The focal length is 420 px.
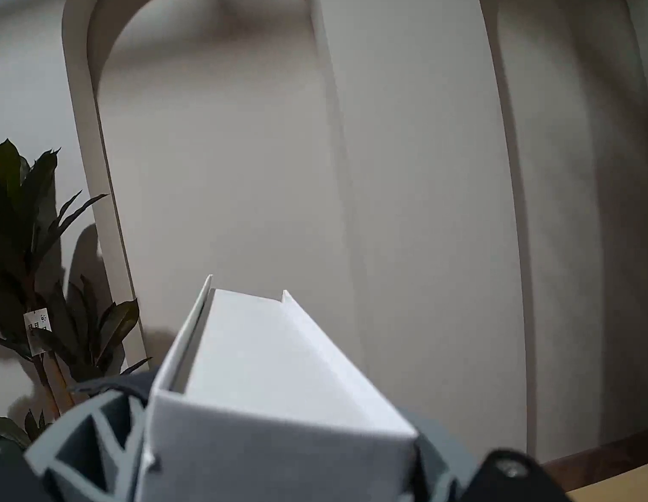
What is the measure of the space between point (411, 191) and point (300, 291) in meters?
0.501

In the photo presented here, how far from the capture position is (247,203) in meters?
1.425

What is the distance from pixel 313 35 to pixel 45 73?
0.879 meters

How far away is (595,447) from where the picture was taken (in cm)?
169.0

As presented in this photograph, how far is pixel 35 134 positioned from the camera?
3.719 feet

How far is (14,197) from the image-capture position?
0.928 metres

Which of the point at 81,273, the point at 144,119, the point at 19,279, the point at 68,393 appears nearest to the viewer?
the point at 19,279

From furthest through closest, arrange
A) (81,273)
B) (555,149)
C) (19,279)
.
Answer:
(555,149) → (81,273) → (19,279)

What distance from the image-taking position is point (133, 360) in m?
1.309

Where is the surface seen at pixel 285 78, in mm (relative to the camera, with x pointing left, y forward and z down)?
(119, 1399, -585)

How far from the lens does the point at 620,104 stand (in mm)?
1553

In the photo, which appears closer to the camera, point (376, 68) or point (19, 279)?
point (19, 279)

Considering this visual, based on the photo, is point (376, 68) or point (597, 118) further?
point (597, 118)

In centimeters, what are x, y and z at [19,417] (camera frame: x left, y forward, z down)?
(103.7, 121.1, 57.8)

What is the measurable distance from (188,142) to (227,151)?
5.53 inches

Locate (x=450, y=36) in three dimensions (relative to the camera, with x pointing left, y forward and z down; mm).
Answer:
(-392, 1268, -647)

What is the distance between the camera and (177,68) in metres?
1.353

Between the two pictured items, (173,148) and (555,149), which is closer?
(173,148)

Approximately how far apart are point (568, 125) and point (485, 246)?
621 millimetres

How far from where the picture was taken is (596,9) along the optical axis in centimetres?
151.0

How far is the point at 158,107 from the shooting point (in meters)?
1.358

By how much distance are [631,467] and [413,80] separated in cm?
168.9

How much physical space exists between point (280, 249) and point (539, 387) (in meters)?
1.128
